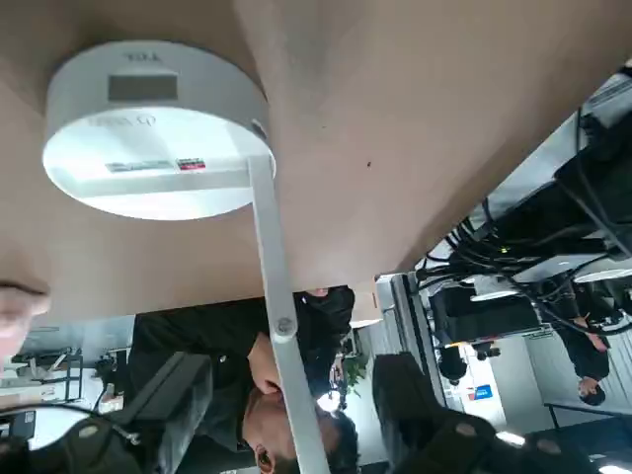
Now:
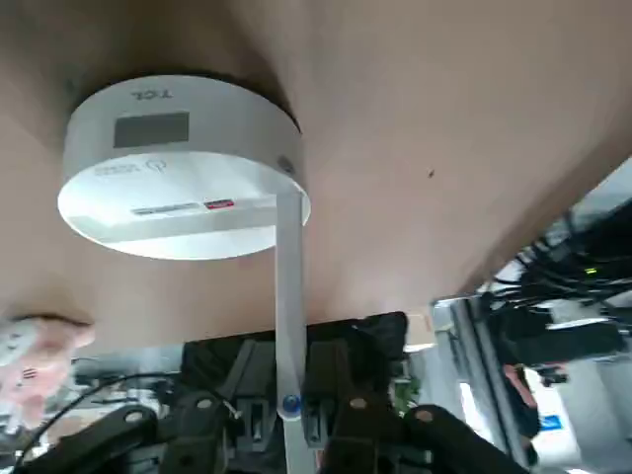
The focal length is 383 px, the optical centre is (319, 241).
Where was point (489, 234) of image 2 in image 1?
[420, 217]
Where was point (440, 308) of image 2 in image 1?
[382, 283]
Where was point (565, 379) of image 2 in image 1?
[498, 353]
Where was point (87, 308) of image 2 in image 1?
[44, 277]
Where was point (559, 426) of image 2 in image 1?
[489, 394]
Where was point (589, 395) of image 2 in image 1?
[515, 366]
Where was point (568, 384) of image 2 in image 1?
[498, 357]
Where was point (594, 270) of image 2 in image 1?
[505, 250]
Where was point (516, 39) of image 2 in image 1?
[429, 65]
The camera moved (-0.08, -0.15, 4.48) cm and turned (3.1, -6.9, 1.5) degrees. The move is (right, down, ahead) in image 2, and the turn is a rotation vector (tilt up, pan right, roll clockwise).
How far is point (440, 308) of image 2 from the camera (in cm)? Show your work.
Match in image 1: (382, 283)
Lens distortion: small
Without the rotation = (382, 283) rotated by (-3.1, 6.9, -1.5) degrees = (433, 303)
Disparity in x = 433 − 440 = -7 px, too small to triangulate
Depth by eye ≈ 65.5 cm
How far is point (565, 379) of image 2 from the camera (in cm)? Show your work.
Match in image 1: (498, 353)
Lens distortion: small
Without the rotation = (498, 353) rotated by (-3.1, 6.9, -1.5) degrees = (565, 379)
Disparity in x = 565 − 565 = 0 px, too small to triangulate
Depth by eye ≈ 577.0 cm
